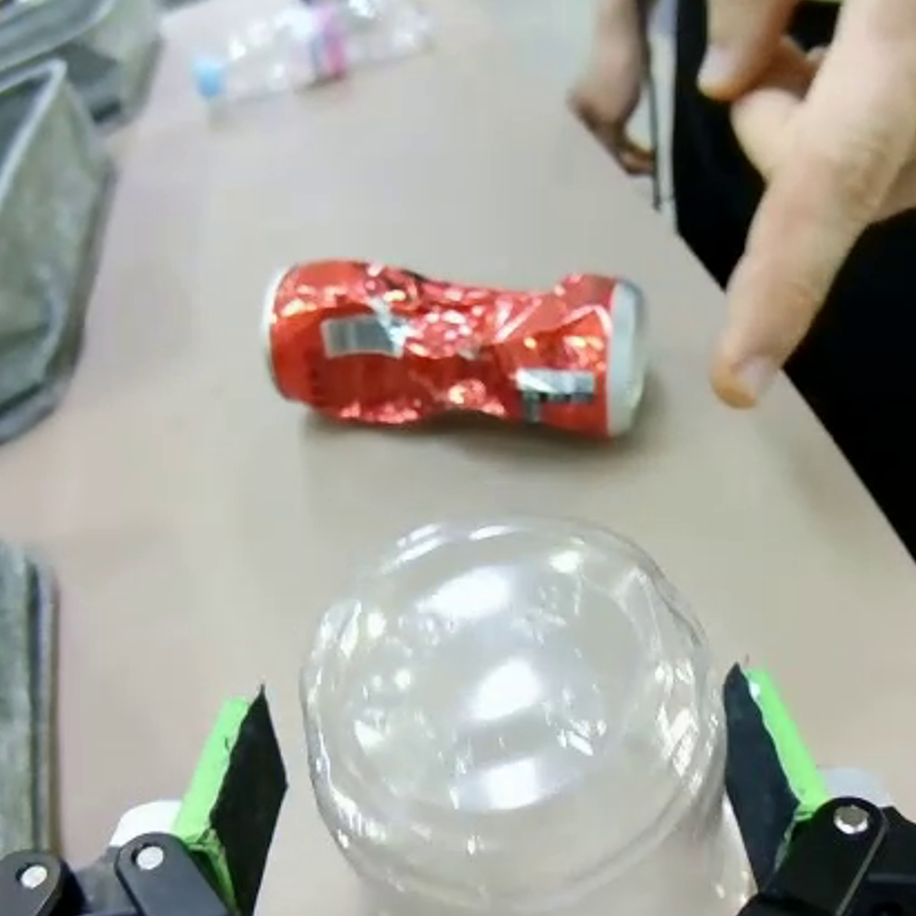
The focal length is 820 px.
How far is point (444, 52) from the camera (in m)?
0.540
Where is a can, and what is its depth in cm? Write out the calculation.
Location: (458, 346)
Opposite edges: (450, 415), (458, 284)
Span in pixels = √((458 − 450)² + (415 − 284)²) = 131 px
Actual span ≈ 4.4 cm
Distance = focal length × actual span / span in pixels = 820 × 4.4 / 131 = 27.5 cm
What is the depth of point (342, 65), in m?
0.524
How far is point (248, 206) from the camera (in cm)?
42.4
